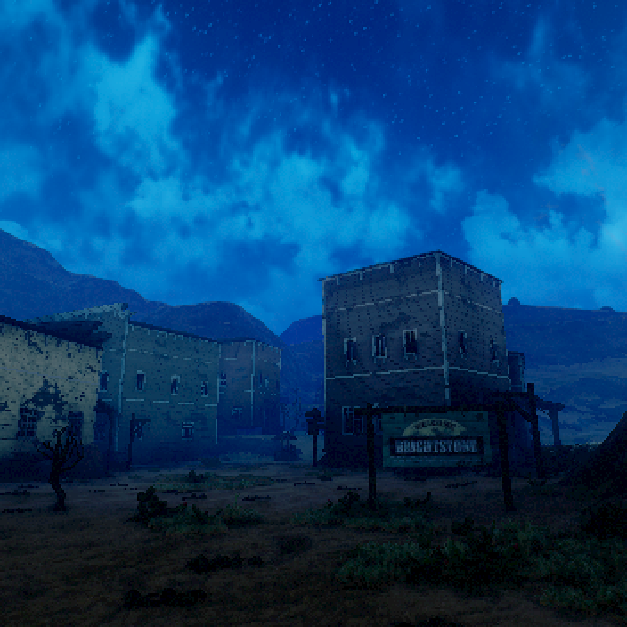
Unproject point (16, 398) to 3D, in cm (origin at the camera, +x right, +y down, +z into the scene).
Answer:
(-1427, 396, 2837)

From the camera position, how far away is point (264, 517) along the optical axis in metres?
12.3

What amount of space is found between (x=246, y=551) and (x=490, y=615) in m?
4.25

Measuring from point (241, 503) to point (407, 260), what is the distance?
1970 cm

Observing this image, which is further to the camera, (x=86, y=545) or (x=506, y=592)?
(x=86, y=545)

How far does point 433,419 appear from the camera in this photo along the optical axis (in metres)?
13.0

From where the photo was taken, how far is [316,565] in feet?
24.6

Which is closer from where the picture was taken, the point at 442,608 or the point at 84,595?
the point at 442,608

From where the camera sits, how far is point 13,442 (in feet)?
92.3

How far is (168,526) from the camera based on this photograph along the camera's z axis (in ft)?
35.2

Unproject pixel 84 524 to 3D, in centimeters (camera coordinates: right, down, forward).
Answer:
(-443, 405, 1162)

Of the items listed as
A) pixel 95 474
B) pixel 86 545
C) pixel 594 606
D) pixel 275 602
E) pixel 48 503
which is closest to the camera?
pixel 594 606

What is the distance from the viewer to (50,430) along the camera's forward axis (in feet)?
101

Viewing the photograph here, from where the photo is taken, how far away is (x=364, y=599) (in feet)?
19.0

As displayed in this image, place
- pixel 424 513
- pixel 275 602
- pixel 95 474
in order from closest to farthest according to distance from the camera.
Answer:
pixel 275 602, pixel 424 513, pixel 95 474

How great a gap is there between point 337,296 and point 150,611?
1158 inches

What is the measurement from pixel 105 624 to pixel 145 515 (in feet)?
22.3

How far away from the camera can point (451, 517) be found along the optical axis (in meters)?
11.7

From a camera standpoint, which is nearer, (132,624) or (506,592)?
(132,624)

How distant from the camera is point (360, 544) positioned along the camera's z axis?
28.7 ft

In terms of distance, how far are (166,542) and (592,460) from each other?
35.2ft

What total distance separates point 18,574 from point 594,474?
12.5 meters

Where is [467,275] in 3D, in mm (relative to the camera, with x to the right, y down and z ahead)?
(9018, -2318, 32880)
